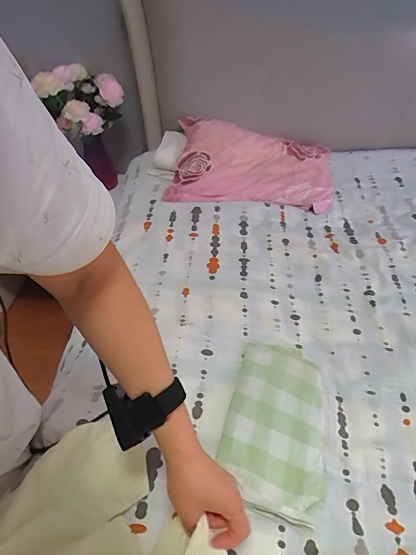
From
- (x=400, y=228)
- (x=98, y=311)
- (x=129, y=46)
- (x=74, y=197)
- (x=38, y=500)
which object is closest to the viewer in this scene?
(x=74, y=197)

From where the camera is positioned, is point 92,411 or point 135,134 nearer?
point 92,411

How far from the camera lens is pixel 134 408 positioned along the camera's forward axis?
0.409 m

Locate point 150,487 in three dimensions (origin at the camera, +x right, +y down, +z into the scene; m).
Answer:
(-0.076, 0.277, 0.501)

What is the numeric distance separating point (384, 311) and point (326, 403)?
0.245m

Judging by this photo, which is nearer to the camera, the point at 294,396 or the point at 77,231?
the point at 77,231

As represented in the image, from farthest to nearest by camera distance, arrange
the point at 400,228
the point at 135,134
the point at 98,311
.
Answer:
the point at 135,134
the point at 400,228
the point at 98,311

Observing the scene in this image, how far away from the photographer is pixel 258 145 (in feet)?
3.515

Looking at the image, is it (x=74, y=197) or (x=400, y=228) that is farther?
(x=400, y=228)

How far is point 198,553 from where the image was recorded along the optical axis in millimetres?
382

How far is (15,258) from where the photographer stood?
264mm

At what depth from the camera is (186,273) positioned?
0.811 m

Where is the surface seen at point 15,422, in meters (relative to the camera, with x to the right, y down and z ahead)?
(-0.262, 0.197, 0.520)

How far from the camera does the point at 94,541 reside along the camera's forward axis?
43.3 centimetres

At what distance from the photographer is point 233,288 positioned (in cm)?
76.9

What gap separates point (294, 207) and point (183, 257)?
33.1 cm

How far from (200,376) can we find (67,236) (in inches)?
16.01

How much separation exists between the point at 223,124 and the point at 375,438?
84.7 centimetres

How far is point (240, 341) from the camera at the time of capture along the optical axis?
0.684 meters

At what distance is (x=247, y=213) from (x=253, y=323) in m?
0.329

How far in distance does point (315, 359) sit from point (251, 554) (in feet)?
1.014

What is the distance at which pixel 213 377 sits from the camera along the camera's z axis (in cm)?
62.3

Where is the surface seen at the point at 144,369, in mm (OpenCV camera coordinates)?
(-62, 90, 373)
